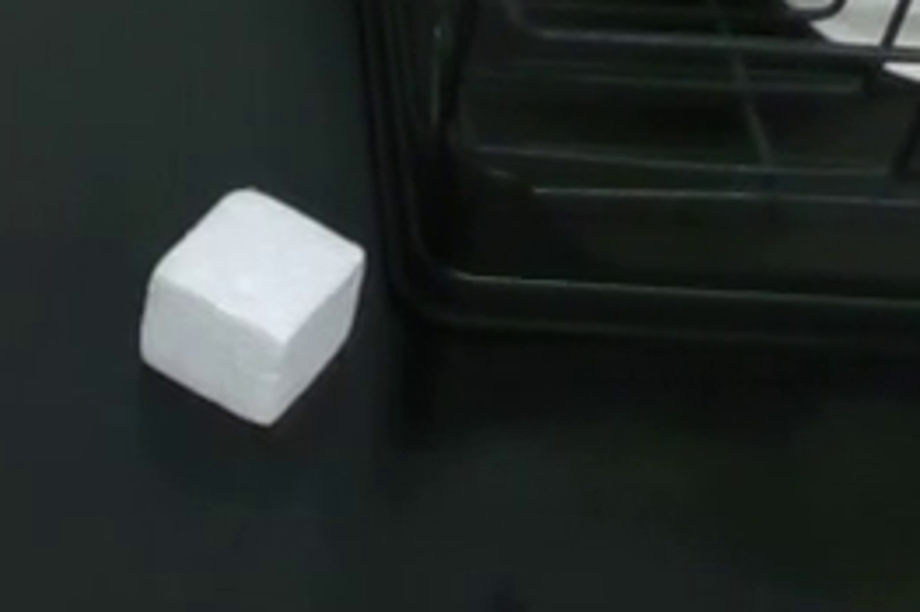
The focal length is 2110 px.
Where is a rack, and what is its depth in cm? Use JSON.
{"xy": [627, 145], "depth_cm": 53.1}
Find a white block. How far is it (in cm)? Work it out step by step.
Location: (250, 309)
Opposite edges: (200, 394), (301, 214)
Apparent size = √((301 - 200)² + (394 - 214)²) = 206 px
Real size ≈ 4.5 cm
Distance from the camera = focal length · real size / apparent size = 2110 · 4.5 / 206 = 46.1 cm
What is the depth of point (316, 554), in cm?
43.1
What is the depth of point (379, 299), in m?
0.491
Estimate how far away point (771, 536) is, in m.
0.447
